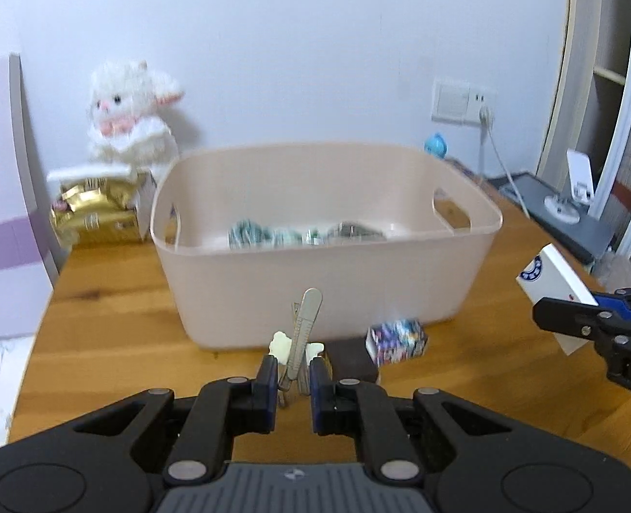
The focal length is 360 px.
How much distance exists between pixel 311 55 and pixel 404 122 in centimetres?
24.6

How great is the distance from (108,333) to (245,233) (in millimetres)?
178

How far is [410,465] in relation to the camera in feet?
0.196

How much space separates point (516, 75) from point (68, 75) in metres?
0.952

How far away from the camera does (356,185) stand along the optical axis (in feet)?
1.502

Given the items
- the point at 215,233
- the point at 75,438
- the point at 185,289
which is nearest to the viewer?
the point at 75,438

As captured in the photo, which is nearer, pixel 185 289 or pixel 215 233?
pixel 185 289

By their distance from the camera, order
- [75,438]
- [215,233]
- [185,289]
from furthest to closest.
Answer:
[215,233] → [185,289] → [75,438]

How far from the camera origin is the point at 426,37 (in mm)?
612

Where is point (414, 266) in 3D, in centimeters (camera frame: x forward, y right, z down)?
(27.8, 7.8, 0.7)

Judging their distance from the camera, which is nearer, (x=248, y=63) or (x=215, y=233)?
(x=215, y=233)

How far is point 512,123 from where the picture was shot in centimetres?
78.3

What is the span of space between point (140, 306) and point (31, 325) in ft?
1.577

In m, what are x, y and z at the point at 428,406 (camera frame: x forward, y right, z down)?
(0.086, 0.030, 0.039)

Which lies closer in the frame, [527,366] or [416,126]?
[527,366]

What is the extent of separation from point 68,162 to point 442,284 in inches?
26.36

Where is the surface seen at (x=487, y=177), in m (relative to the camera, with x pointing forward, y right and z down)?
(0.852, 0.445, -0.207)

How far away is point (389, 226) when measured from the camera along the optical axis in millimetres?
487

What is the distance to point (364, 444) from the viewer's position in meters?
0.070

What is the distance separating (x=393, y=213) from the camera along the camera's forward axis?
0.480 m

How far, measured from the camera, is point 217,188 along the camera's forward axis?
0.413 meters

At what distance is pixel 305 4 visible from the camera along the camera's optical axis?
1.737 ft

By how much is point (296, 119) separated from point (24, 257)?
0.586 m
